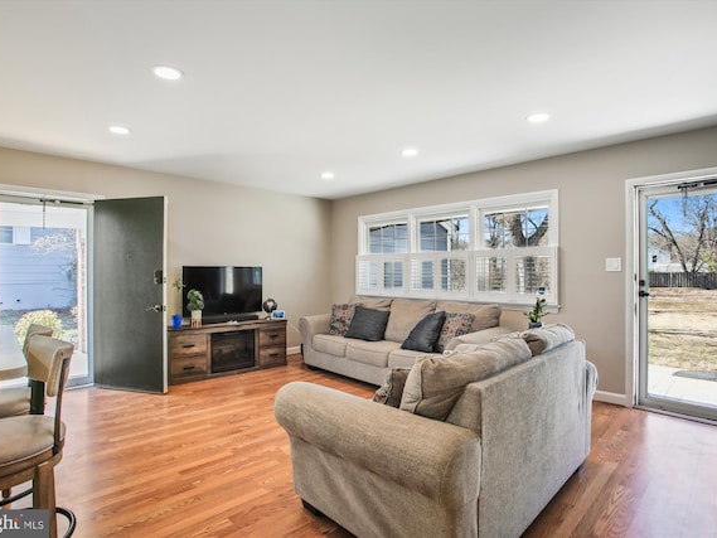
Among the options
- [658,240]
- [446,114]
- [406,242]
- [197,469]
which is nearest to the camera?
[197,469]

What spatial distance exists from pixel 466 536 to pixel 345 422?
0.61m

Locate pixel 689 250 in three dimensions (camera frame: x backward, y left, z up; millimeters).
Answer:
(-3484, -2906, 166)

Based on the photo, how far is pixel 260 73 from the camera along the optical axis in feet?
8.01

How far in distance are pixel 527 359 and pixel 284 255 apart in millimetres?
4498

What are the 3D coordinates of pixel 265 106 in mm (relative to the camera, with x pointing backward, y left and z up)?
(-2923, 671, 1172)

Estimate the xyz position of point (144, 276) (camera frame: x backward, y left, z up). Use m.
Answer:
(-4.22, 2.22, -0.08)

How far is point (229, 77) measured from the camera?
98.0 inches

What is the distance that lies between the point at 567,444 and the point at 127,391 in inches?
162

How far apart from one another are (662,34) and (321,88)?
73.7 inches

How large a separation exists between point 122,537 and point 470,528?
1.60 meters

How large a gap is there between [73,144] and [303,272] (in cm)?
327

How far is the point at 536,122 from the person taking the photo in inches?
125

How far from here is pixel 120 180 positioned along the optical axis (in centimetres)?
458

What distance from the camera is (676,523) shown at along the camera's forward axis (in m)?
1.97

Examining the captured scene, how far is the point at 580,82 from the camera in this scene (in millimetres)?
2509

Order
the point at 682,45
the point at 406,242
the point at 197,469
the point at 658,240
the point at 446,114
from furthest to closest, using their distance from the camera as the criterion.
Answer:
the point at 406,242 > the point at 658,240 > the point at 446,114 > the point at 197,469 > the point at 682,45

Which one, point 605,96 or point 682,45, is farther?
point 605,96

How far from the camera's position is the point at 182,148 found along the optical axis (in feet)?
12.7

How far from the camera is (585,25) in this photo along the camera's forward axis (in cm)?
194

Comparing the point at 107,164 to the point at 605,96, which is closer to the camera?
the point at 605,96

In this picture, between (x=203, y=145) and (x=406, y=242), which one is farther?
(x=406, y=242)

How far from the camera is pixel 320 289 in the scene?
21.3 ft
